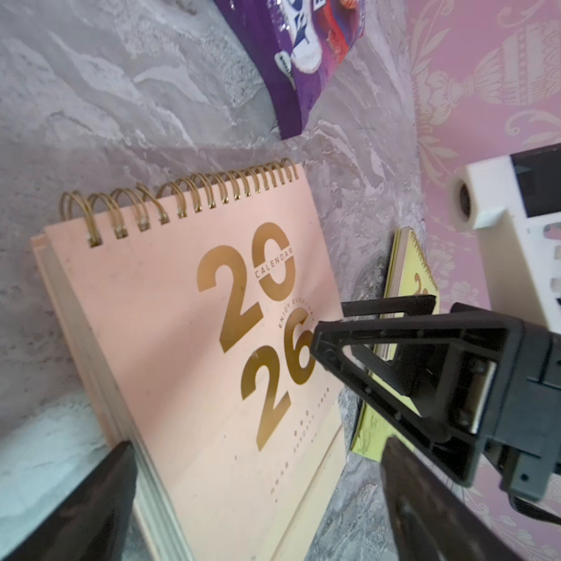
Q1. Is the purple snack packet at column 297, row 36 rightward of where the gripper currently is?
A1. yes

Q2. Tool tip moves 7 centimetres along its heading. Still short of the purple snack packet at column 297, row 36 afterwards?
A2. yes

